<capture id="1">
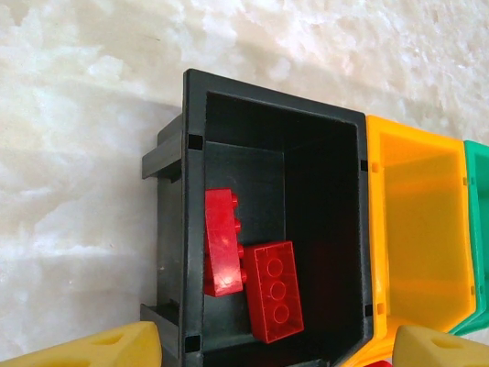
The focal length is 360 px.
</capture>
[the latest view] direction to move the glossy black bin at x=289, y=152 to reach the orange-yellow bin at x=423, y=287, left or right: right
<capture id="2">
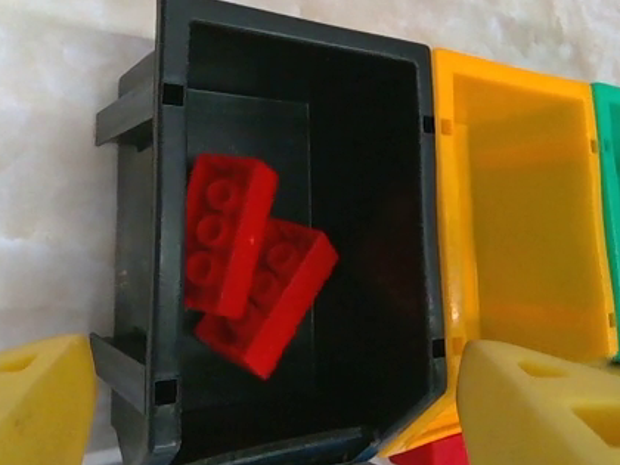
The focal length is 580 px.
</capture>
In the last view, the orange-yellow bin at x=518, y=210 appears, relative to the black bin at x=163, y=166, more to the right.
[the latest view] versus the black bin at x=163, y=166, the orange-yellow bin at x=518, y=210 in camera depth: farther
